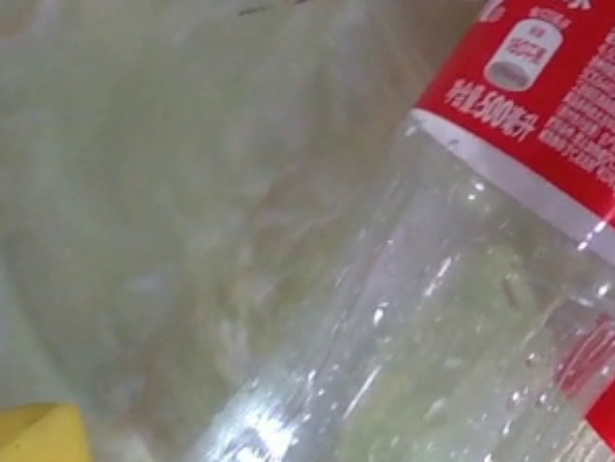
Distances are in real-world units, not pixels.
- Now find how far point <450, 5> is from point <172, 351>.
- 3.9 inches
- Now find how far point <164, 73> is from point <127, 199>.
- 1.1 inches
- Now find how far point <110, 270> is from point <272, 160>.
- 1.7 inches
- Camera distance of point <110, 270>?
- 7.5 inches
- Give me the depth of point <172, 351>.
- 7.5 inches
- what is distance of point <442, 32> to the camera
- 7.2 inches
